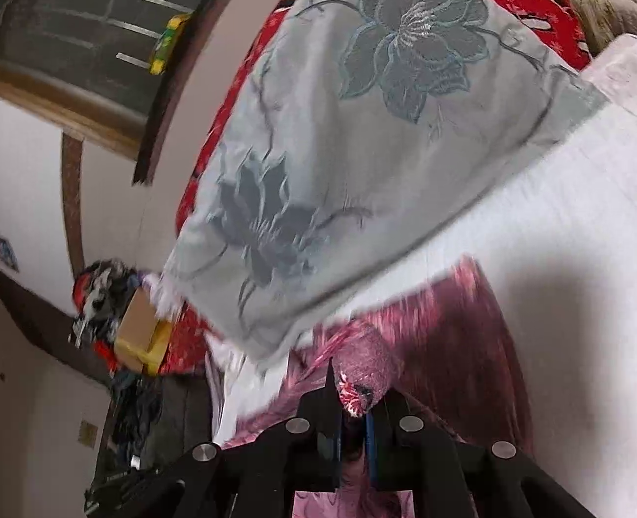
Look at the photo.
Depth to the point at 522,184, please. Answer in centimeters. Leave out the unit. 21
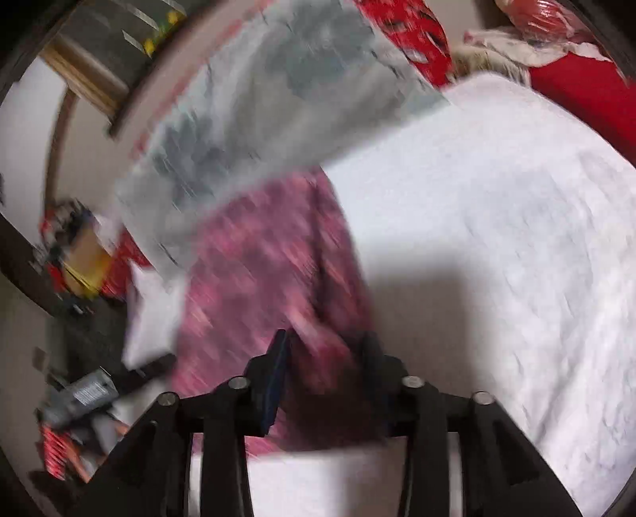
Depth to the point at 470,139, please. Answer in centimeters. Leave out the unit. 18
